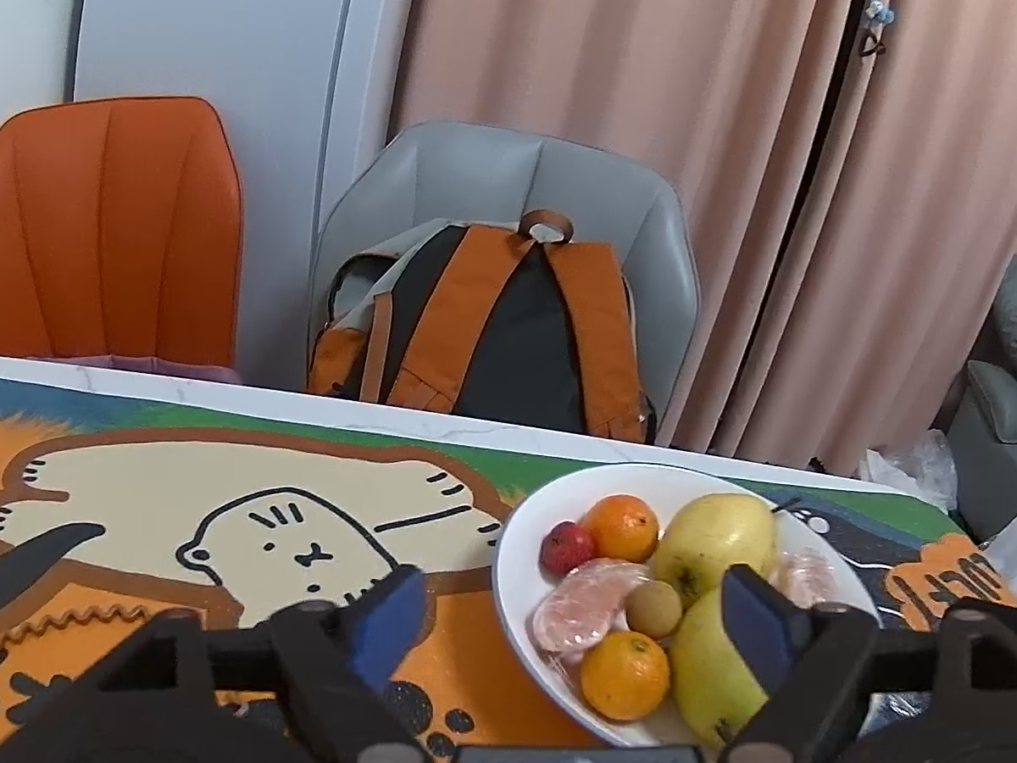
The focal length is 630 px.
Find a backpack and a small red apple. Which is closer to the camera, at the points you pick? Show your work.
Backpack: at (480, 320), depth ≈ 64.6 cm
Small red apple: at (565, 547), depth ≈ 31.0 cm
Comparison: 31.0 < 64.6
Answer: small red apple
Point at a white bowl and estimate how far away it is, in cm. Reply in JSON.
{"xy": [519, 581], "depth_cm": 28.1}
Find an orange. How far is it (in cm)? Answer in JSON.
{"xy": [622, 676], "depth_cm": 24.2}
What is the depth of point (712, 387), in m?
1.665
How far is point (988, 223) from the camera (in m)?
1.526
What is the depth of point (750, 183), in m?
1.372
